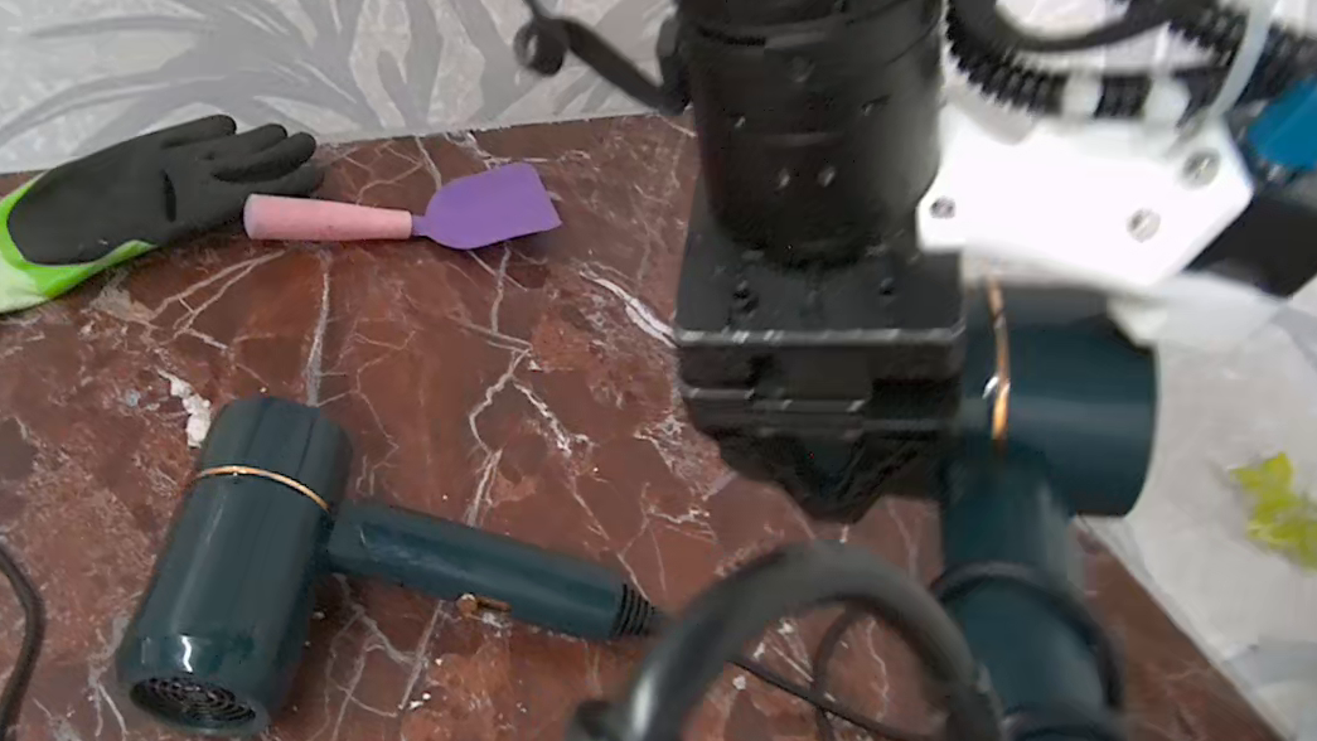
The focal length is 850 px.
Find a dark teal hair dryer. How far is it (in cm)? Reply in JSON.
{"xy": [270, 529], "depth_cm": 34.6}
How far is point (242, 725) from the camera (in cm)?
33.2
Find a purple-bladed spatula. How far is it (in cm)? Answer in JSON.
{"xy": [489, 209], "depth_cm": 57.7}
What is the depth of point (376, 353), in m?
0.50
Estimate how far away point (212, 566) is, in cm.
32.8
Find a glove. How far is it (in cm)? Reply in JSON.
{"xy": [169, 183], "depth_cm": 53.1}
